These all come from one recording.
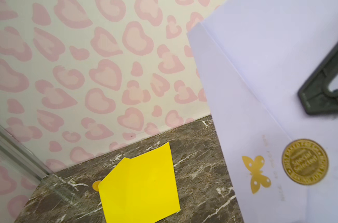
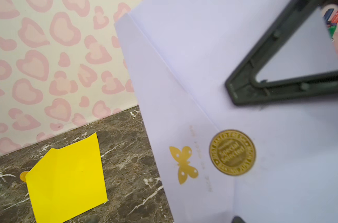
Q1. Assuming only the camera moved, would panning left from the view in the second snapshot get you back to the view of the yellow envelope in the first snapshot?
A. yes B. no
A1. A

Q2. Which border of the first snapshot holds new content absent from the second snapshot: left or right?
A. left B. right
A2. A

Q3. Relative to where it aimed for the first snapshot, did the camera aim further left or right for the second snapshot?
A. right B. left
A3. A

